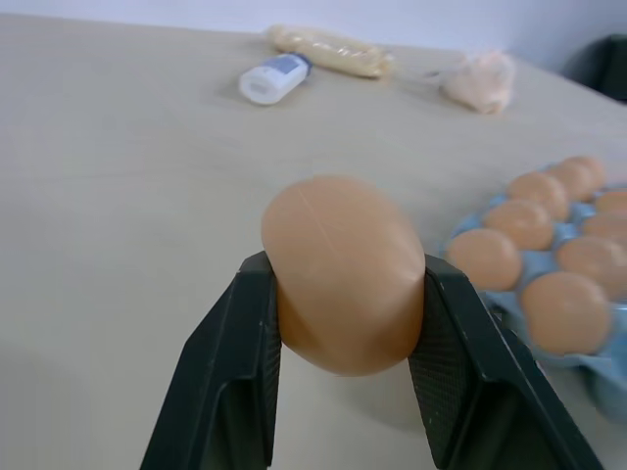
From the camera, how far is the spot at (368, 72), in m? around 0.539 m
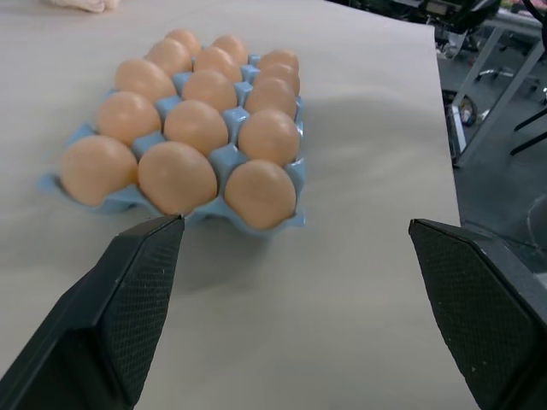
From the camera, how far is the spot at (159, 276), in m? around 0.082 m
